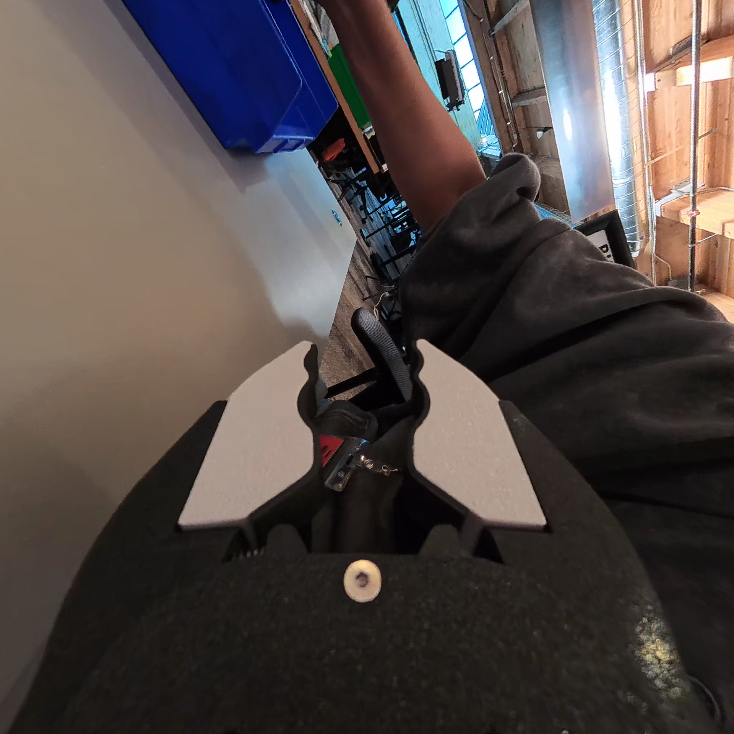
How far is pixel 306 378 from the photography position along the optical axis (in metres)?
0.10

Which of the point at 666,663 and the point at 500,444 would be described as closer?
the point at 666,663

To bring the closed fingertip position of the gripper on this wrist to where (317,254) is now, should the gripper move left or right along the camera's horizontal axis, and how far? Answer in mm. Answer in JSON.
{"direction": "left", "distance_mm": 68}

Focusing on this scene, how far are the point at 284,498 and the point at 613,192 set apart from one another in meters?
5.04

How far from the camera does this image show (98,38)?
21.8 centimetres

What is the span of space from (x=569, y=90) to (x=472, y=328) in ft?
14.53

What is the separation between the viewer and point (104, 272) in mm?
157

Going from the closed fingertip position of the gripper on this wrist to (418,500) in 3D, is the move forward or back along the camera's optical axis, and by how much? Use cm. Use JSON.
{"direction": "back", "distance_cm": 7.1}

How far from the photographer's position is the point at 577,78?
3075 mm

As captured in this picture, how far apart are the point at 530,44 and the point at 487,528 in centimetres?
688.4

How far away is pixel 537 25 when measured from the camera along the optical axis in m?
2.95

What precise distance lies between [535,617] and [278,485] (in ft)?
0.17

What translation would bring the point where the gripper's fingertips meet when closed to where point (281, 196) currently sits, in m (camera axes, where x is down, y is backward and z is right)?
(-0.210, -0.253, -0.109)

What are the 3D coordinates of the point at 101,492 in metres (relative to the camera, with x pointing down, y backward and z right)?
(0.050, -0.122, -0.105)

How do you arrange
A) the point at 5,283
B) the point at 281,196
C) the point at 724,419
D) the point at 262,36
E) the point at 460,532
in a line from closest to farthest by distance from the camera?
the point at 460,532, the point at 5,283, the point at 724,419, the point at 262,36, the point at 281,196

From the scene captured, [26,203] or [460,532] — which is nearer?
[460,532]

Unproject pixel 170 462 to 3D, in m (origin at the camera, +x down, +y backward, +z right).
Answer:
(0.023, -0.073, -0.047)

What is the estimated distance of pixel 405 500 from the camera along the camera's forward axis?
0.08 m

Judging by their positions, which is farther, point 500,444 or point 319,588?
point 500,444

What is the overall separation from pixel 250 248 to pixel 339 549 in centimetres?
26.5

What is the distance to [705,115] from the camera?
290.7cm

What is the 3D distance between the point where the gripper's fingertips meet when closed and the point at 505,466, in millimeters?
85

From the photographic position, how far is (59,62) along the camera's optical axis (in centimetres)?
18.2

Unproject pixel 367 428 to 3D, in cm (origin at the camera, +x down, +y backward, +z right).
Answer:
(7.6, -37.9, 0.0)

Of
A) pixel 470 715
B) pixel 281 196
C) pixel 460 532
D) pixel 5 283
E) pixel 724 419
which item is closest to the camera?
pixel 470 715

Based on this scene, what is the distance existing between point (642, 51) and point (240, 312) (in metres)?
4.33

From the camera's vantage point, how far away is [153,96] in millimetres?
247
